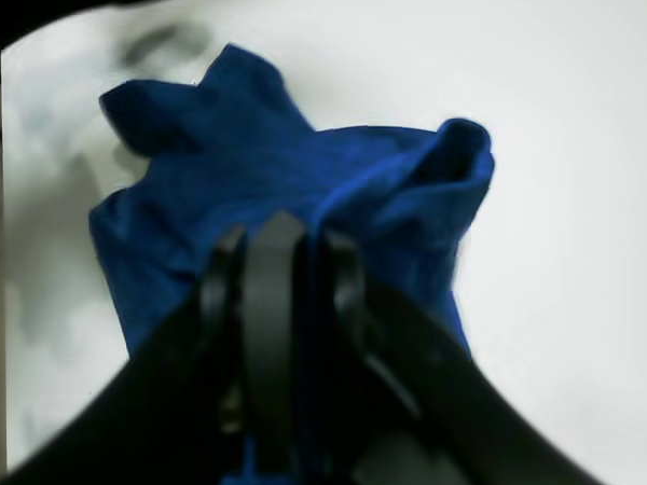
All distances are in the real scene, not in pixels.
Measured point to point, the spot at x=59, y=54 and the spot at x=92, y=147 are 0.054 m apart.
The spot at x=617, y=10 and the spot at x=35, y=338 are 0.278 m apart.
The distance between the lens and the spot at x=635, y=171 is 0.225 m.
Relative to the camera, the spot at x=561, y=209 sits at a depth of 0.226 m.
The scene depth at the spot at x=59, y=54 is 0.295 m.
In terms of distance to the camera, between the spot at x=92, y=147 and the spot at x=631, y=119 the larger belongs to the spot at x=92, y=147.
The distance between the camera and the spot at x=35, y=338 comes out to 0.254 m.
